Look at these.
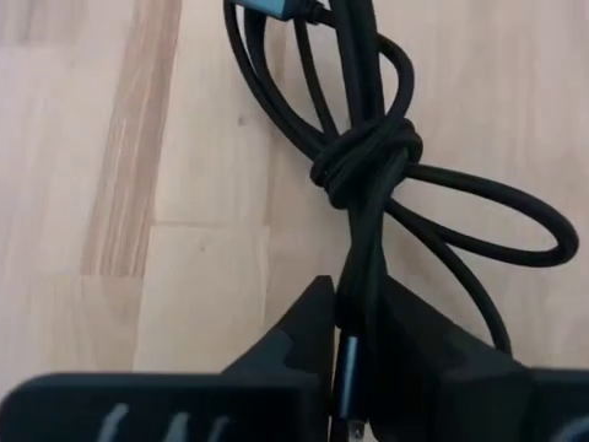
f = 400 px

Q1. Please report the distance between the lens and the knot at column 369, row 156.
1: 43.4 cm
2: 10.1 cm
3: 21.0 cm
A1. 2

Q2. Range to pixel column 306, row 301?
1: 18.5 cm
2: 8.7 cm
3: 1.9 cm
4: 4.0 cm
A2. 2

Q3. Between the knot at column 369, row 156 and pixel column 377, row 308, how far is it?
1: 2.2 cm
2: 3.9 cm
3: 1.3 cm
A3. 2

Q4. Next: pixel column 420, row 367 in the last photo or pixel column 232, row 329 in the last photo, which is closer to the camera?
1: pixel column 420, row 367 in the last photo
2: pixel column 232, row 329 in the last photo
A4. 1

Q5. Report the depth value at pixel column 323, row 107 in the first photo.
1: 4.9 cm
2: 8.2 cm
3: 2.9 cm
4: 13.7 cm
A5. 4

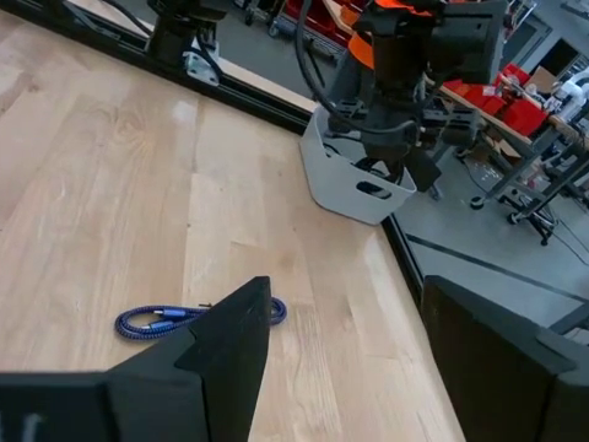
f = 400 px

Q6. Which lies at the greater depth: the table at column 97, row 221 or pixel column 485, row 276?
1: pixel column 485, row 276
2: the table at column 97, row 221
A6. 1

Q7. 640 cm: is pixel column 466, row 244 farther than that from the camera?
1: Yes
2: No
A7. 2

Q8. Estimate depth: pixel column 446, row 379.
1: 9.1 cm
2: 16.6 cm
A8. 1

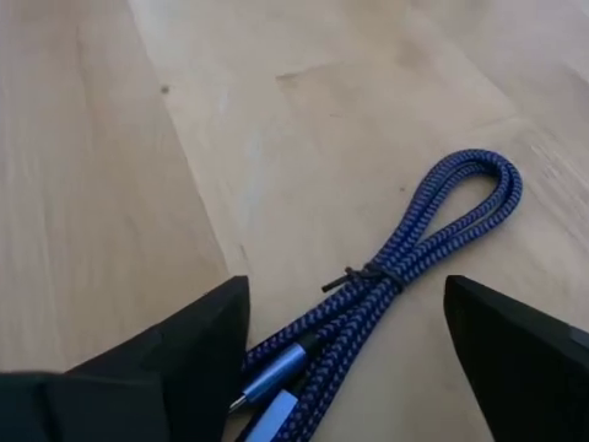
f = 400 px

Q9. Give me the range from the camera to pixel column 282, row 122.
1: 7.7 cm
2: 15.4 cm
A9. 2

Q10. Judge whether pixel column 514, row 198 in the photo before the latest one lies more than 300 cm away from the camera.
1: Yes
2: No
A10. 1

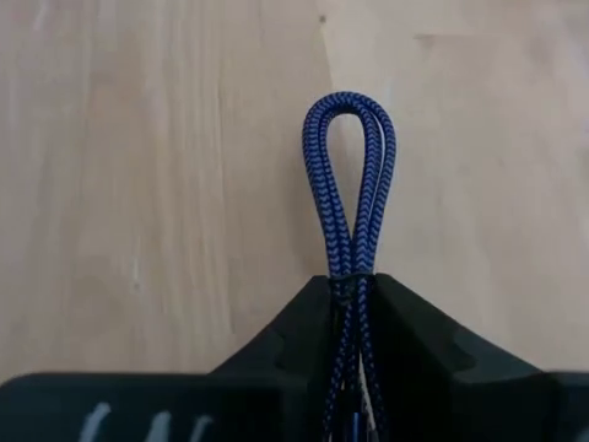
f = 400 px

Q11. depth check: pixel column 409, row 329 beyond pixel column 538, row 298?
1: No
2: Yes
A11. 1

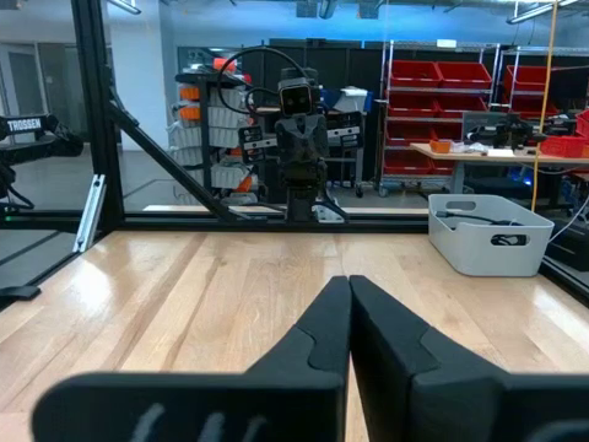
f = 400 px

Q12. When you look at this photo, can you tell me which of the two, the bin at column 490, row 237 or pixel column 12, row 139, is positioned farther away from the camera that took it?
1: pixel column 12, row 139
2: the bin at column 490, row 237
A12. 1

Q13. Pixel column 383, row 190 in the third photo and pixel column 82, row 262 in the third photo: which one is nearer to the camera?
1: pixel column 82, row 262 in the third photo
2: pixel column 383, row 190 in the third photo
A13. 1

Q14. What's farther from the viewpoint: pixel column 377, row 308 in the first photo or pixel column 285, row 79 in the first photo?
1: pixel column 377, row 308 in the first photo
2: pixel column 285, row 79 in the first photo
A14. 2

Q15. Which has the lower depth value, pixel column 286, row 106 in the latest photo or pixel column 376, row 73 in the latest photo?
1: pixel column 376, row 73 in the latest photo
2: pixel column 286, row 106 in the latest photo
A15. 2

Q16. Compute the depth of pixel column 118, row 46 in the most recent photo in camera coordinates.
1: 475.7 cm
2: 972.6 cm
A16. 1

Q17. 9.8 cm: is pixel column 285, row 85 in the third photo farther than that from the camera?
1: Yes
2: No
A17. 1

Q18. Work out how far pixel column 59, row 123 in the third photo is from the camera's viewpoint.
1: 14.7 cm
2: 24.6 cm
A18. 1

